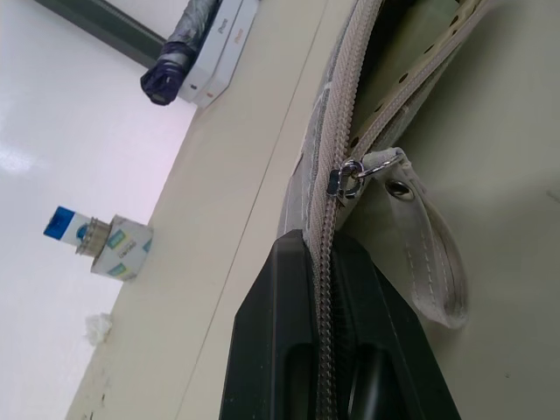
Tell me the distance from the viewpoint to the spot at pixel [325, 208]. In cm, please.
Close to 7.9 centimetres.
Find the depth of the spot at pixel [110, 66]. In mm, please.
842 millimetres from the camera.
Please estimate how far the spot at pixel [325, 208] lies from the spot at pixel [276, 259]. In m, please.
That's roughly 0.016 metres.
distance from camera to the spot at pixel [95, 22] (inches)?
Looks like 31.1 inches.
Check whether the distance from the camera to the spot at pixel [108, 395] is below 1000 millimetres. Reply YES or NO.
YES.
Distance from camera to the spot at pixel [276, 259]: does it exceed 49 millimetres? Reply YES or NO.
YES.
